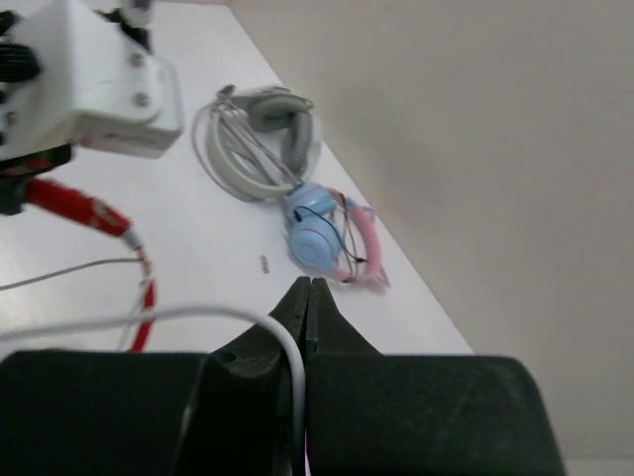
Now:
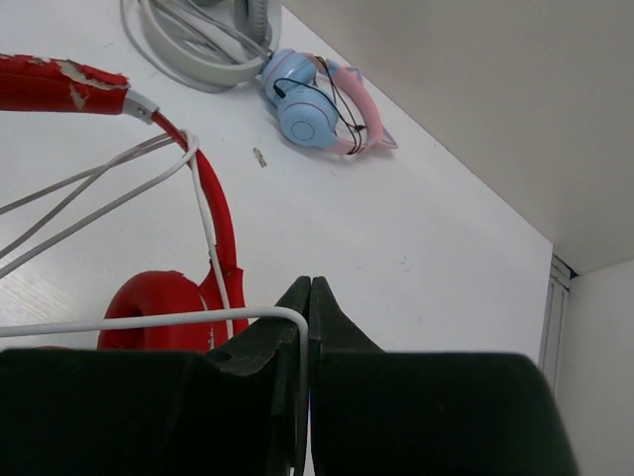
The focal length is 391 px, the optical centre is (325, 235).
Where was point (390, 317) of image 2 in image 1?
hidden
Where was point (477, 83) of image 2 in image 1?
[471, 251]
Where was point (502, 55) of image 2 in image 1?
[495, 235]
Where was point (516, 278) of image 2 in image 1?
hidden
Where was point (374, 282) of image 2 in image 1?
hidden
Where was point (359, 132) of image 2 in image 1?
[357, 264]
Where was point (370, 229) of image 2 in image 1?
hidden
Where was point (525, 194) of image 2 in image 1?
hidden
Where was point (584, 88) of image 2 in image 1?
[560, 283]
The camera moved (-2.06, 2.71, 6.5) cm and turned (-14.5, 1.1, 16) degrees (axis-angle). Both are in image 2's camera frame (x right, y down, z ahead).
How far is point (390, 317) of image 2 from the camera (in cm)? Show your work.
In image 1: hidden, so can't triangulate
Depth ≈ 53.2 cm
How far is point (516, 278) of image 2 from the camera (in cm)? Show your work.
In image 1: hidden, so can't triangulate
Depth ≈ 69.6 cm
